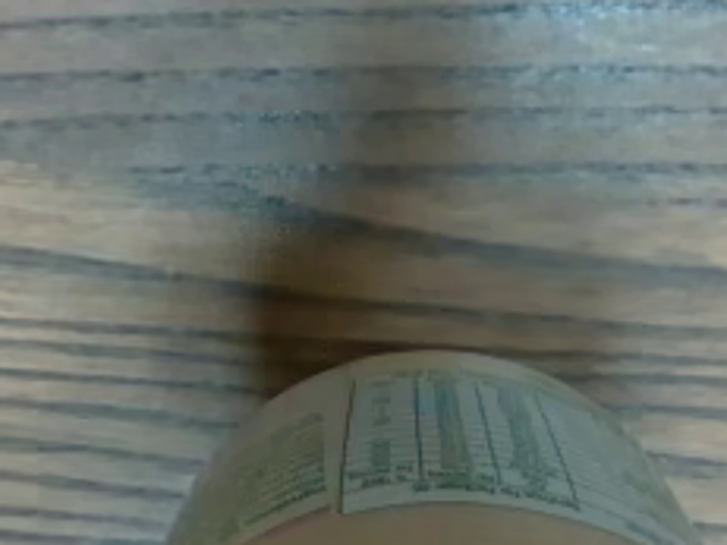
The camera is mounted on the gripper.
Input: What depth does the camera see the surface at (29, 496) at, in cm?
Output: ~16.6 cm
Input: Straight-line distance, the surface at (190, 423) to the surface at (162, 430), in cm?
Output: ~0.5 cm
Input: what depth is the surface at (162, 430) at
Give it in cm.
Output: ~16.3 cm
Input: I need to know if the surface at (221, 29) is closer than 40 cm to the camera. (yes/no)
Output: yes
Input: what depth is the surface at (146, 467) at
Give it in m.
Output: ~0.164 m
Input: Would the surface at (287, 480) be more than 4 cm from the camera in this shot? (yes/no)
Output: yes
